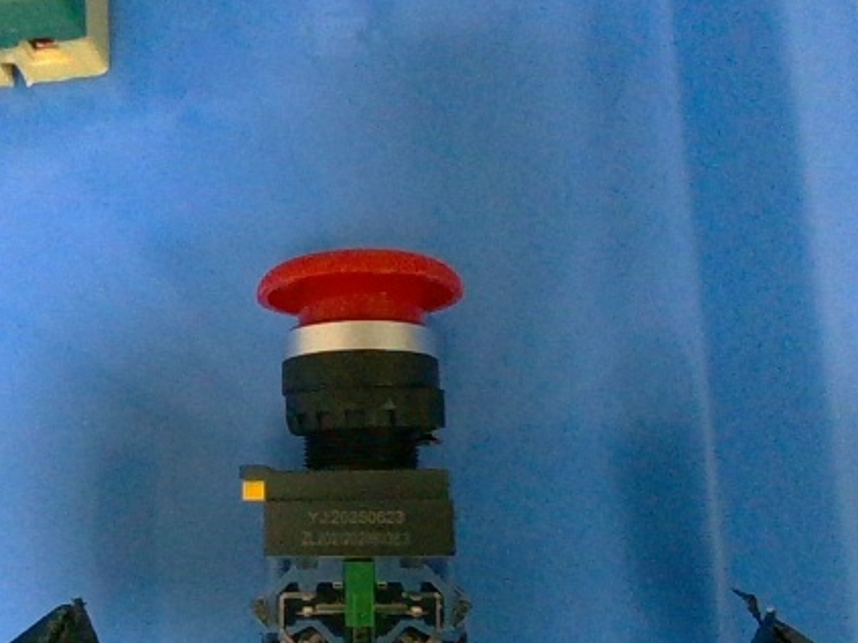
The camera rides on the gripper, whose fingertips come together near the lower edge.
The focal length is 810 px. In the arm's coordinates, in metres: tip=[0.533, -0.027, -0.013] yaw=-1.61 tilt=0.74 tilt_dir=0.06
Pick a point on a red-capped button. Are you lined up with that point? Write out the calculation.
Red-capped button: at (364, 282)
Where the gripper would land, going straight down: (402, 614)
Error right in the picture ≈ -0.007 m
Error up in the picture ≈ 0.053 m
Picture right, in the arm's axes = (cos(yaw), sin(yaw)) = (cos(-1.61), sin(-1.61)) = (-0.039, -0.999)
Picture up, in the arm's axes = (-sin(yaw), cos(yaw)) = (0.999, -0.039)
Move = error right * picture right + error up * picture up = -0.007 * (-0.039, -0.999) + 0.053 * (0.999, -0.039) = (0.053, 0.005) m
New position = tip + move = (0.533, -0.027) + (0.053, 0.005) = (0.586, -0.022) m
Distance to move = sqrt(0.053^2 + 0.005^2) = 0.053 m
Lined up (within 0.02 m)? 0.053 >= 0.02, so no
